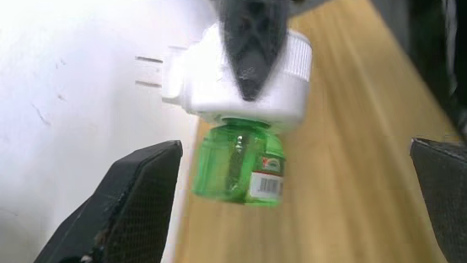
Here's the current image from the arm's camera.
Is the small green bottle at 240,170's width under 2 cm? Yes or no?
no
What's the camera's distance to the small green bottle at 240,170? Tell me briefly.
In camera coordinates, the small green bottle at 240,170 has a depth of 114 mm.
